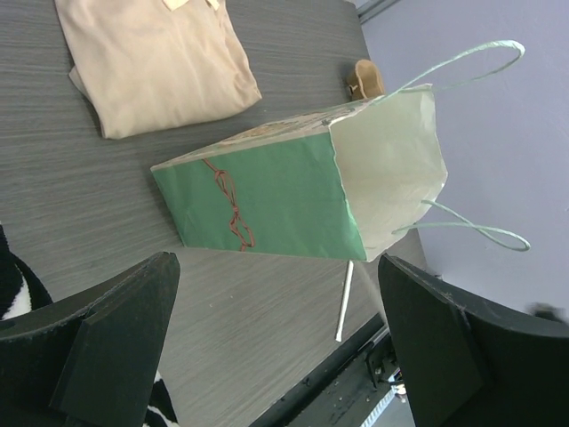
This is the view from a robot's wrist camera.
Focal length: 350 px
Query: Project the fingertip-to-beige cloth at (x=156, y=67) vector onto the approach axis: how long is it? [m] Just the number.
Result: 0.338
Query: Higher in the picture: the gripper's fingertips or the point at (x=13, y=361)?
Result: the gripper's fingertips
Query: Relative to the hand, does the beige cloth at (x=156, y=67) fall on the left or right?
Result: left
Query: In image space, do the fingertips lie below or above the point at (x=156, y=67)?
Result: below
